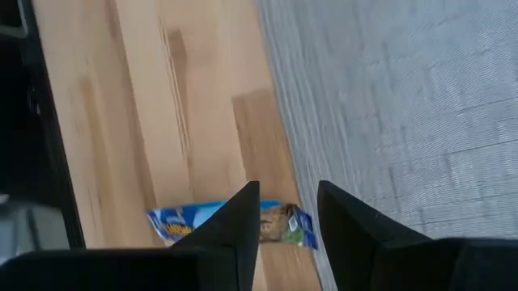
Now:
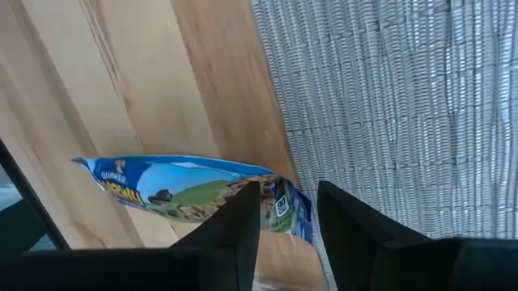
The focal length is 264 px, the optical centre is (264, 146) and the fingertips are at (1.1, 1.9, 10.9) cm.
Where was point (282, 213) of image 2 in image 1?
[293, 228]
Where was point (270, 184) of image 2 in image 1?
[284, 209]
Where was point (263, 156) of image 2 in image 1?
[279, 193]
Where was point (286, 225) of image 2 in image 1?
[298, 238]
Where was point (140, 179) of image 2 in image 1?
[194, 219]
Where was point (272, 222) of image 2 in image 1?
[288, 236]
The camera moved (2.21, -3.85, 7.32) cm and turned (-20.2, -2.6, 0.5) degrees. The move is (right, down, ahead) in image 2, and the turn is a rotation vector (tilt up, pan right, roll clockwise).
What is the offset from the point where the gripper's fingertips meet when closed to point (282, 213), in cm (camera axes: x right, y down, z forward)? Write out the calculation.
In image 1: (293, 228)
Lens distortion: small
With the camera's turn undone = (293, 228) rotated by (20.2, 2.6, -0.5) degrees = (304, 132)
Shift in y = 132 - 213 = -81 px
Pixels from centre = 132 - 146 = -14 px
Depth = (focal length * move down - pixels from centre * move ahead) / shift = (264 * (-3.85) - (-14) * 7.32) / (-81) = (-1016.4 - (-102.48)) / (-81) = -913.92 / (-81) = 11.3 cm
Right of the camera = (x - centre x) * depth / focal length = (282 - 264) * 11.3 / 264 = 0.8 cm
Down from the camera = (y - centre y) * depth / focal length = (213 - 146) * 11.3 / 264 = 2.9 cm
From the fingertips = (right, down, depth) - fingertips = (0.8, 2.9, 11.3) - (1.1, 1.9, 10.9) = (-0.3, 1.0, 0.4) cm
Would closing now pinch that exact spot? maybe
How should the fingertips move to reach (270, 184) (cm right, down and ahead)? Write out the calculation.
In image 1: (284, 209)
Lens distortion: small
With the camera's turn undone = (284, 209) rotated by (20.2, 2.6, -0.5) degrees = (296, 114)
Shift in y = 114 - 184 = -70 px
Pixels from centre = 114 - 146 = -32 px
Depth = (focal length * move down - pixels from centre * move ahead) / shift = (264 * (-3.85) - (-32) * 7.32) / (-70) = (-1016.4 - (-234.24)) / (-70) = -782.16 / (-70) = 11.2 cm
Right of the camera = (x - centre x) * depth / focal length = (270 - 264) * 11.2 / 264 = 0.3 cm
Down from the camera = (y - centre y) * depth / focal length = (184 - 146) * 11.2 / 264 = 1.6 cm
From the fingertips = (right, down, depth) - fingertips = (0.3, 1.6, 11.2) - (1.1, 1.9, 10.9) = (-0.8, -0.3, 0.3) cm
Would closing now pinch that exact spot? yes
